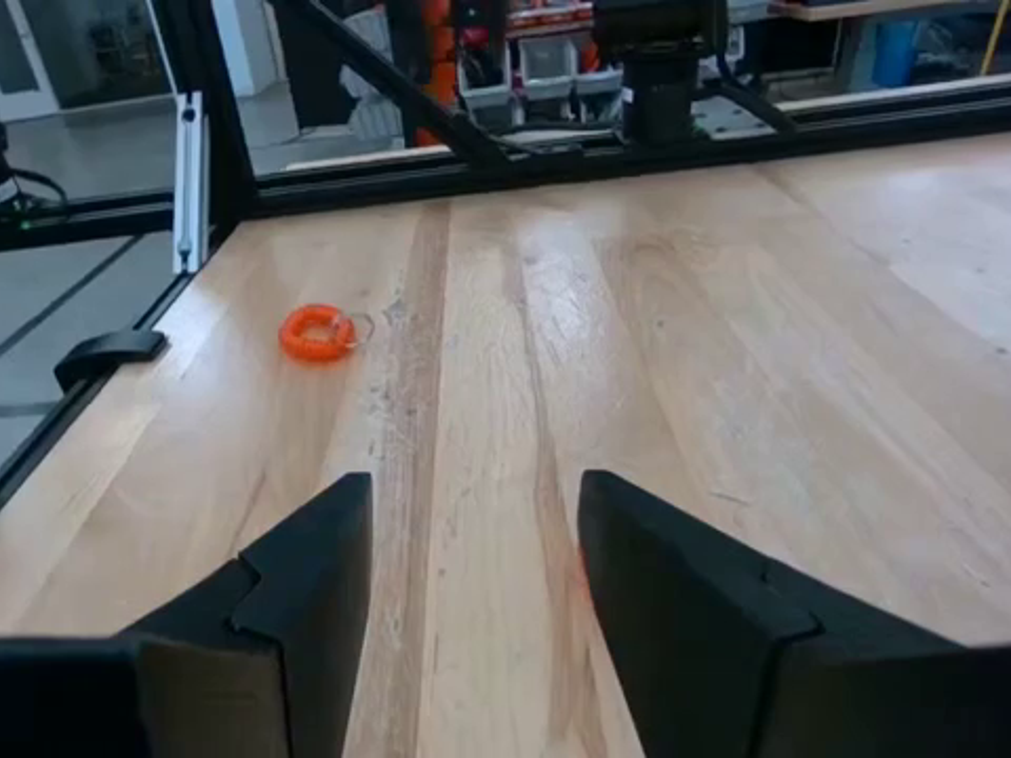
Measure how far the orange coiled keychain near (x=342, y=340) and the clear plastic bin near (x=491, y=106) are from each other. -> about 183.8 cm
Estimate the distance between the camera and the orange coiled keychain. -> about 35.9 cm
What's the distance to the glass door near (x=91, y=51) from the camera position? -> about 493.3 cm
